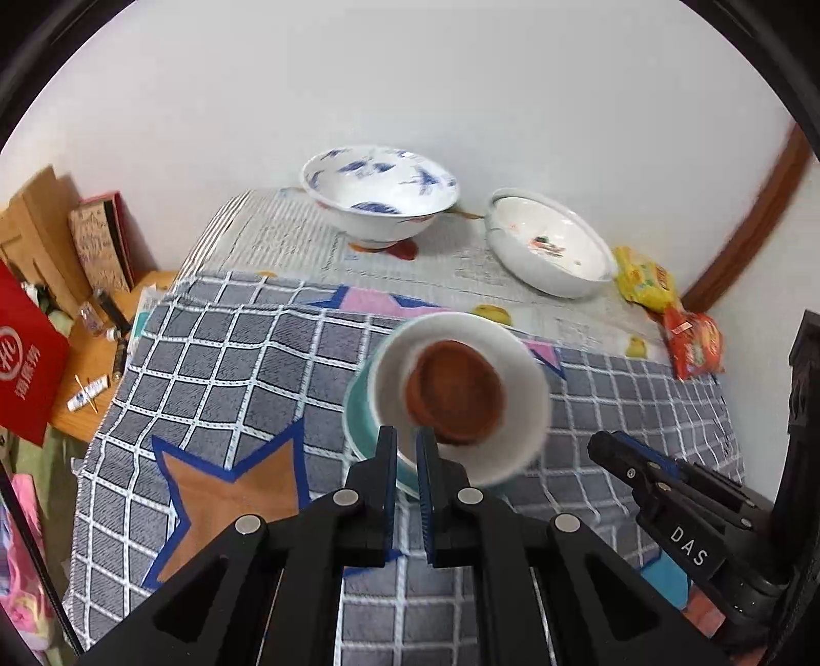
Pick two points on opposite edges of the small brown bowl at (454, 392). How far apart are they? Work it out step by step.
Physical size ≈ 7.1 cm
Opposite edges: (415, 363), (497, 428)
Size in the image = √((497 - 415)² + (428 - 363)²) = 105 px
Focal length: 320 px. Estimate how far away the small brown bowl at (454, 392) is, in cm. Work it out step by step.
Depth = focal length × physical size / size in the image = 320 × 7.1 / 105 = 21.6 cm
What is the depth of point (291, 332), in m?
0.264
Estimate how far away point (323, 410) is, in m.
0.242
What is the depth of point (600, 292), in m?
0.420
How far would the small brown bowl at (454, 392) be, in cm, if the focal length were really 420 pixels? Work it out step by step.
Depth = focal length × physical size / size in the image = 420 × 7.1 / 105 = 28.4 cm
